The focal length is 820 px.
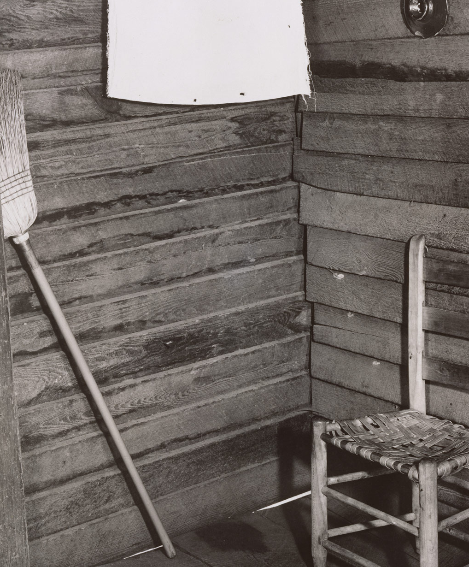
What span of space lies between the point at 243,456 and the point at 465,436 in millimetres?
939

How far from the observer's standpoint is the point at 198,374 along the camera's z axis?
293cm

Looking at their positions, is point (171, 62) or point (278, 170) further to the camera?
point (278, 170)

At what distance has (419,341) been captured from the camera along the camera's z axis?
2.63 m

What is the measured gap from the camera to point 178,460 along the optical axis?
2.91 m

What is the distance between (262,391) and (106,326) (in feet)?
2.37

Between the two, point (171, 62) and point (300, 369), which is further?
point (300, 369)

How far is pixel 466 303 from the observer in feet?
8.51

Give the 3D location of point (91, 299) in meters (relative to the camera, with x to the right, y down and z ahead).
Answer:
(-0.46, 0.05, 2.66)

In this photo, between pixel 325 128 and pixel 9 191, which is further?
pixel 325 128

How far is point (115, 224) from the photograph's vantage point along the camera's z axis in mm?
2662

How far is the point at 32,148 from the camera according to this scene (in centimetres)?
248

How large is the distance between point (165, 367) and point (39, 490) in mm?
579

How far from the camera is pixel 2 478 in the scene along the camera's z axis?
2.36 m

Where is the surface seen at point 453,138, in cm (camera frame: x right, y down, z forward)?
(68, -45, 254)

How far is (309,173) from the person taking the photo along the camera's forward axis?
3015 mm

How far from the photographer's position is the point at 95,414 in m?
2.71

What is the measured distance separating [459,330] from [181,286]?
0.94 metres

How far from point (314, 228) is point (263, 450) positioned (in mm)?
869

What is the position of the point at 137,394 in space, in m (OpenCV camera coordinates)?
(-0.33, 0.38, 2.79)

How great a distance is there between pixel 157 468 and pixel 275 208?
1.03 m
